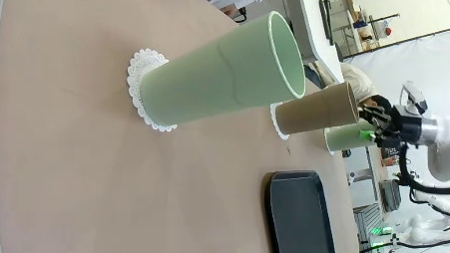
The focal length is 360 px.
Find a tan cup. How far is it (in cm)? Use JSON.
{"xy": [328, 108], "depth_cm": 68.5}
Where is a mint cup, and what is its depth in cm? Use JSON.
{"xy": [251, 68], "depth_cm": 30.6}
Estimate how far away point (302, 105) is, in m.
0.713
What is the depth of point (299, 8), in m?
1.401
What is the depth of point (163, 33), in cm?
42.3
